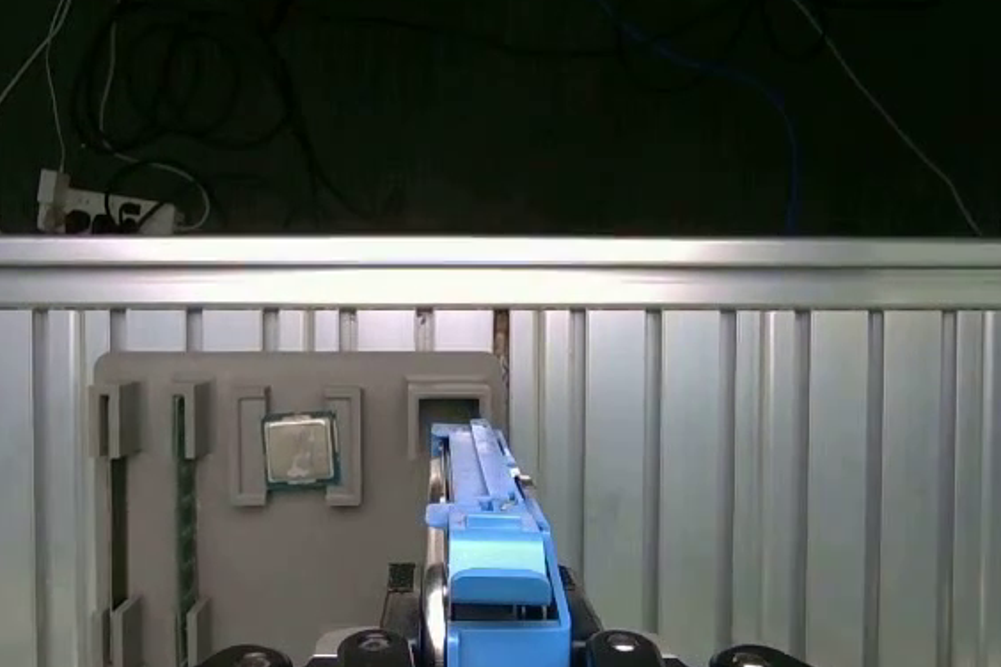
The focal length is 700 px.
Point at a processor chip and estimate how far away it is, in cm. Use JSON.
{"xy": [300, 451], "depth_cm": 34.4}
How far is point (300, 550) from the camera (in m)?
0.356
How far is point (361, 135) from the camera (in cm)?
118.6
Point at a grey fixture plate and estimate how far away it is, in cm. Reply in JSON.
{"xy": [160, 598], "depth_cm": 35.5}
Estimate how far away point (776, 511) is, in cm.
36.9
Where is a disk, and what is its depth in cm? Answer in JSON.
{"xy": [490, 572], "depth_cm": 12.2}
